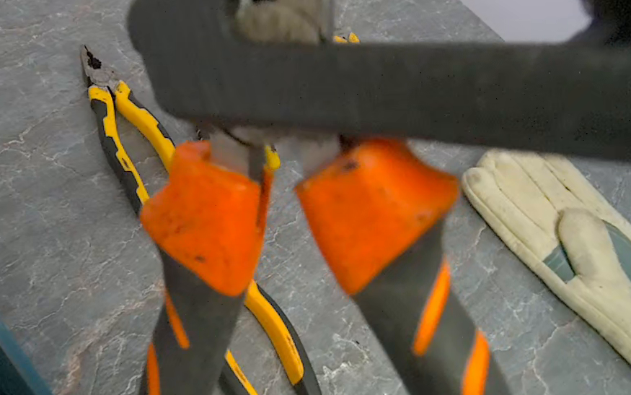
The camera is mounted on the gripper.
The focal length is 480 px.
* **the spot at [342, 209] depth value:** 6.5cm
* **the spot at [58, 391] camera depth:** 25.5cm
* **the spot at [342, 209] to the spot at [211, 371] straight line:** 3.8cm
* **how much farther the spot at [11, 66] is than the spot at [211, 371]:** 30.8cm
